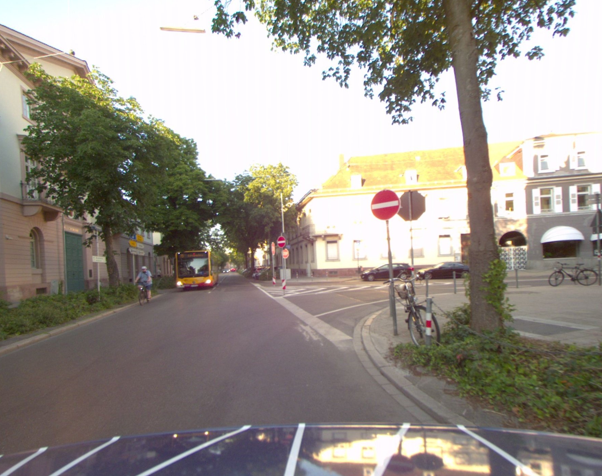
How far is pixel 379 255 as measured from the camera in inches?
1201

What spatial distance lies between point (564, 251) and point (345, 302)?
29925 mm

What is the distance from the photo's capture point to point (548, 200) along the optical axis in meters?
30.9

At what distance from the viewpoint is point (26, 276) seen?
55.6ft

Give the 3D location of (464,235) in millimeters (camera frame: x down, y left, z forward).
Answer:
(-171, -15509, 29589)

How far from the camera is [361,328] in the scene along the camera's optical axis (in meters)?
7.53

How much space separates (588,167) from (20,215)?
42.5m

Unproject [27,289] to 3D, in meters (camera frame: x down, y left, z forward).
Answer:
(2.84, 14.98, 16.72)

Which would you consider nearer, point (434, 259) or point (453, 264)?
point (453, 264)

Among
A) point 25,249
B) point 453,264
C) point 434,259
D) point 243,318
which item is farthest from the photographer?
point 434,259

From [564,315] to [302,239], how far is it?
3186 cm

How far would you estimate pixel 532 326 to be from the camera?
6.11 metres

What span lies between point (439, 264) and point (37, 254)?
102ft

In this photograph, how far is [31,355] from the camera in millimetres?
6633

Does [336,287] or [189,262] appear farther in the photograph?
[189,262]

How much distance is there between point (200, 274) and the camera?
893 inches

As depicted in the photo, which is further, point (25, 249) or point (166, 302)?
point (25, 249)

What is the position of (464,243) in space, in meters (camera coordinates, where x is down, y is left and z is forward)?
(0.66, -15.54, 29.51)

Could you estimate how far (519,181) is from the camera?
28.5 meters

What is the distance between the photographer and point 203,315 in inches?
420

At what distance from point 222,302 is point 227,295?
3711 millimetres

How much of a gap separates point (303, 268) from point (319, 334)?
103 ft

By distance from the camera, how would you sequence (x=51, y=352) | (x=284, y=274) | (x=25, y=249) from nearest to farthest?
(x=51, y=352)
(x=25, y=249)
(x=284, y=274)
